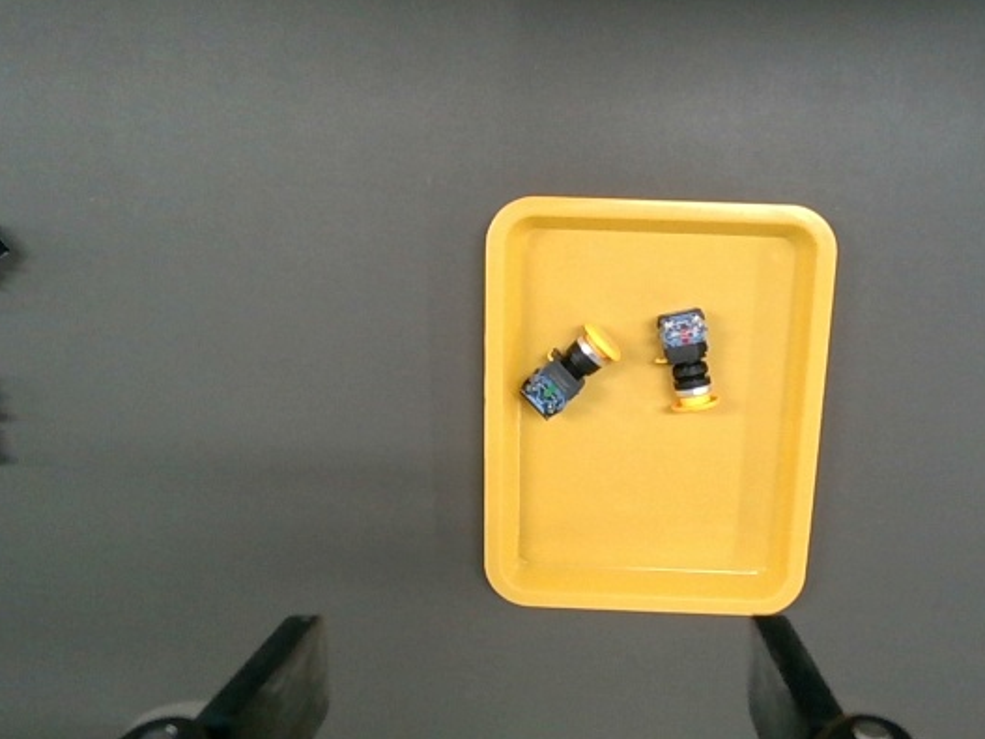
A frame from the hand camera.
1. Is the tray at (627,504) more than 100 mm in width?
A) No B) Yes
B)
